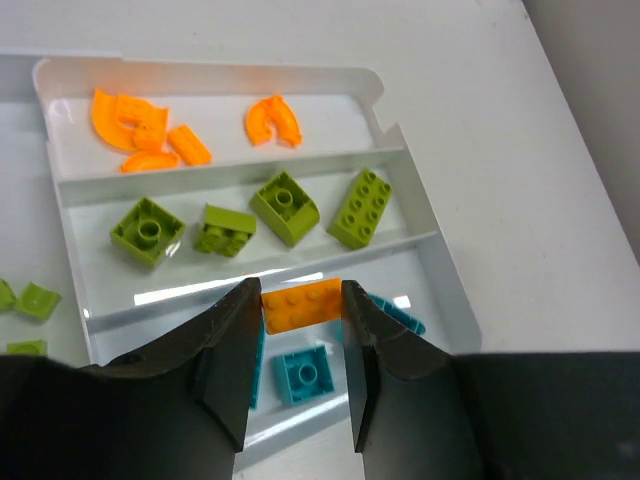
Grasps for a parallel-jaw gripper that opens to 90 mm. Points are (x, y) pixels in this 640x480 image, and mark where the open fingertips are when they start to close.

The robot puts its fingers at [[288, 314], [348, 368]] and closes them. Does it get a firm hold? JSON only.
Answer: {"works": false, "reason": "slips"}

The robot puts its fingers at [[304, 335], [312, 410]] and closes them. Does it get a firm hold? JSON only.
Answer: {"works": true}

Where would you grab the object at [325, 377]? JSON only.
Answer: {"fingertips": [[259, 384], [332, 364]]}

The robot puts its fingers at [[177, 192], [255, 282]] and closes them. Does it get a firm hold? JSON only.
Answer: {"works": true}

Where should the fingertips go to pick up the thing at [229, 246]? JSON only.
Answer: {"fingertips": [[186, 221], [251, 254]]}

